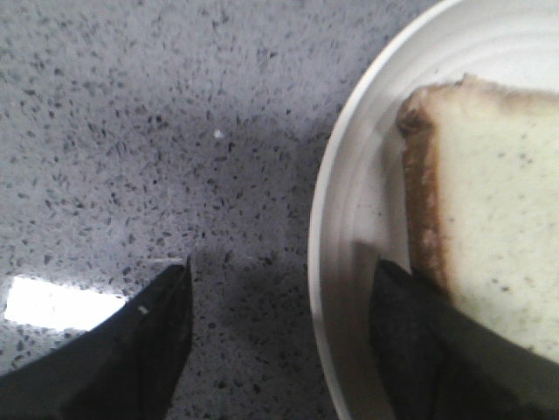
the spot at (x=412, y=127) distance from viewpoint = 11.6 cm.
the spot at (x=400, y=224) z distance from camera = 14.8 cm.
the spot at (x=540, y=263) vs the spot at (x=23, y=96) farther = The spot at (x=23, y=96).
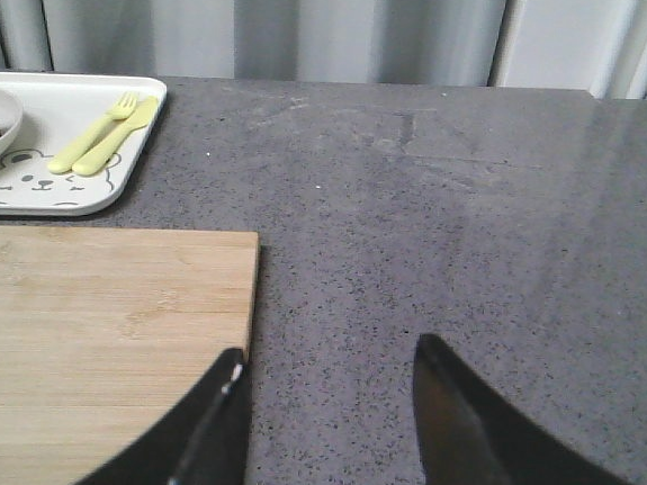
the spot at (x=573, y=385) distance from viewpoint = 33.3 cm.
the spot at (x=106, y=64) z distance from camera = 70.7 cm.
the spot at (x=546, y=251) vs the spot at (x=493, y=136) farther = The spot at (x=493, y=136).
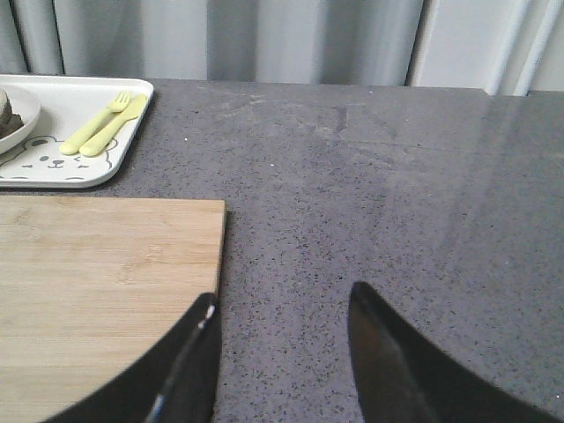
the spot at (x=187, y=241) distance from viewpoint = 36.4 cm.
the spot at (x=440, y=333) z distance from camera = 32.2 cm.
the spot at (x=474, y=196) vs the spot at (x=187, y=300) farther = The spot at (x=474, y=196).
